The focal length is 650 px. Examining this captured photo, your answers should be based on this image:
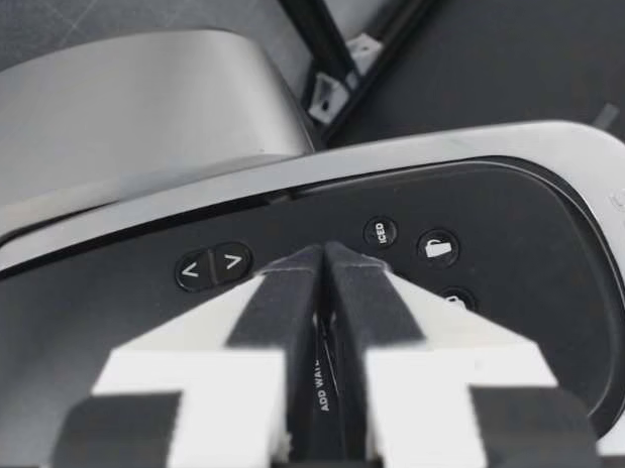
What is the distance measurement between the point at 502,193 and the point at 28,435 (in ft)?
0.458

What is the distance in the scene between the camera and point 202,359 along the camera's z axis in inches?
2.62

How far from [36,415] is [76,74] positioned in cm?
10.7

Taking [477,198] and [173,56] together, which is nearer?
[477,198]

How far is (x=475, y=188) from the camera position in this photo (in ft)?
0.538

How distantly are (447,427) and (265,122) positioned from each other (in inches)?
5.97

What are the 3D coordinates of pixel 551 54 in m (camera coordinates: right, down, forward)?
(0.172, -0.129, 0.458)

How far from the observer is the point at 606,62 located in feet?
1.462

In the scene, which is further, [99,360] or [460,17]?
[460,17]

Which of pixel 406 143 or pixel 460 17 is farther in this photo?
pixel 460 17

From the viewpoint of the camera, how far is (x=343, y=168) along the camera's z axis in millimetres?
171

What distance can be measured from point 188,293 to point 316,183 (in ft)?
0.147

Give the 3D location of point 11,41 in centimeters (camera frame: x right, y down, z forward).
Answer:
(-12.6, -8.1, 27.3)

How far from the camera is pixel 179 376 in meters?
0.064

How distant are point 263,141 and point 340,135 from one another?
0.317 meters

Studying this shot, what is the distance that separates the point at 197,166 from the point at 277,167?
26 millimetres

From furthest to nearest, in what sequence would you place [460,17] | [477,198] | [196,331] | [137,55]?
[460,17] > [137,55] > [477,198] > [196,331]

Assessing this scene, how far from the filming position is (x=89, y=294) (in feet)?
0.582

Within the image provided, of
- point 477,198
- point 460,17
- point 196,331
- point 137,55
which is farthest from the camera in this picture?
point 460,17

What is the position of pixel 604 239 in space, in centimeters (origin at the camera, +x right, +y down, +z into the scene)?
(7.5, 0.1, 16.2)

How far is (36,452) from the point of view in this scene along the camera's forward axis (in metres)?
0.171

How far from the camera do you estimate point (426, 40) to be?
0.488 metres

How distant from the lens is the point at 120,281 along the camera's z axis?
0.579 ft
